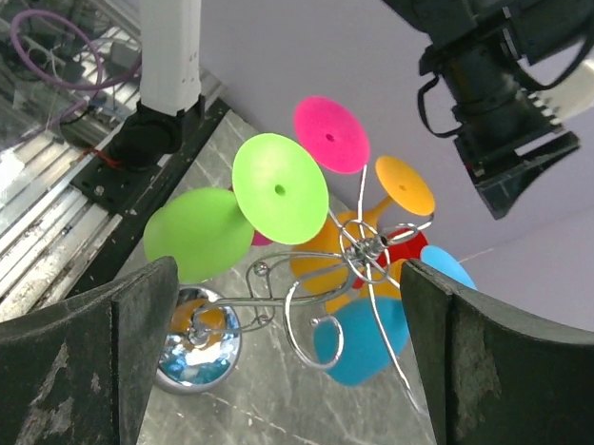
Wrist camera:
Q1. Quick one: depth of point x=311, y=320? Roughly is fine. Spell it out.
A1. Six hundred seventy-seven millimetres.

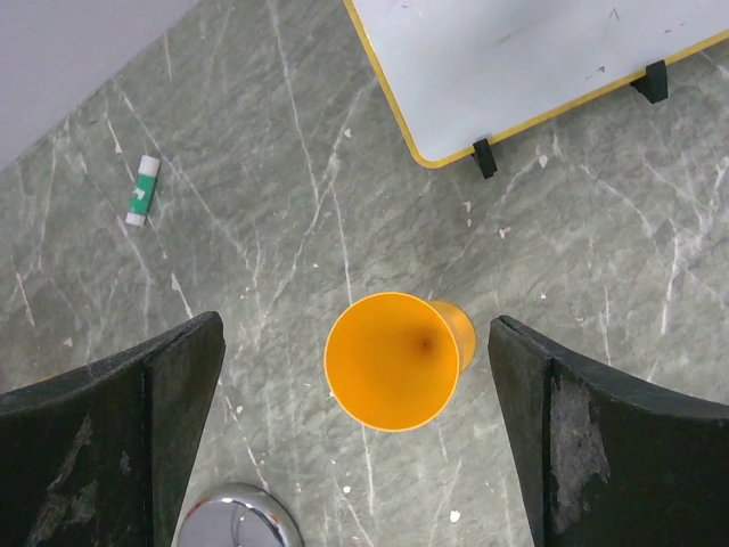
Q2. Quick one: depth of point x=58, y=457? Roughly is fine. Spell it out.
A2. Seventy-one millimetres.

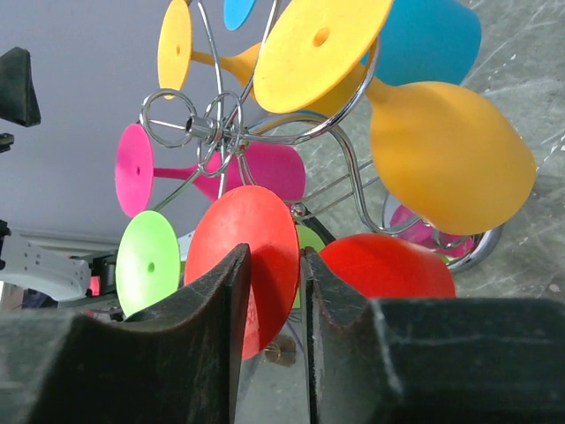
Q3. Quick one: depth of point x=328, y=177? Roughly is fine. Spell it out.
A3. Five hundred eighty-eight millimetres.

